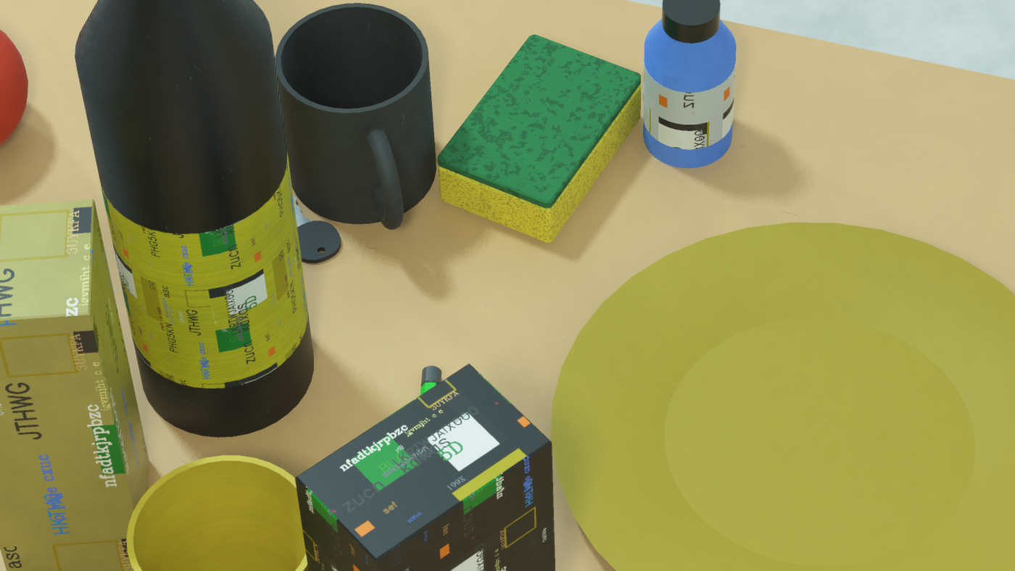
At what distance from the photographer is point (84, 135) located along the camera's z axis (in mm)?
1558

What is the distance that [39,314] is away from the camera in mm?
1224

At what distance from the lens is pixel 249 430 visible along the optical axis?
142.3 centimetres

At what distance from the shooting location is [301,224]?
59.39 inches

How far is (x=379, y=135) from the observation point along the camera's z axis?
4.753 ft

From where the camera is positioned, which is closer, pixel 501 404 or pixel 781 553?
pixel 501 404

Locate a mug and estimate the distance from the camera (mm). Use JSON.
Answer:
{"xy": [363, 143], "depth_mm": 1464}

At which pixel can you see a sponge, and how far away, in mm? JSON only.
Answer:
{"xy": [539, 138], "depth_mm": 1501}

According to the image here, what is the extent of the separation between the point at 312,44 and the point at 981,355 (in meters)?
0.383

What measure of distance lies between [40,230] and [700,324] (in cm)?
36.4

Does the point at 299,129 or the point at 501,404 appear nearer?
the point at 501,404

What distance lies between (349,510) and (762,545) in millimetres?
256

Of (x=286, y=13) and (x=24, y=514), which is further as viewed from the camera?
(x=286, y=13)

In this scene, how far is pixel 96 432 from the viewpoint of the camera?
1.288 m

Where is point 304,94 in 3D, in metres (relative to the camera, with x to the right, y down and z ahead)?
(-0.108, -0.102, 1.523)

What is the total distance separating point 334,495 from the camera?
120.2cm

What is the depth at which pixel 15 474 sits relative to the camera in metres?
1.308

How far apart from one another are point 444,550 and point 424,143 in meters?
0.339

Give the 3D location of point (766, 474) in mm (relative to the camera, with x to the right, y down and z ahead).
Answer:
(126, 92, 1395)
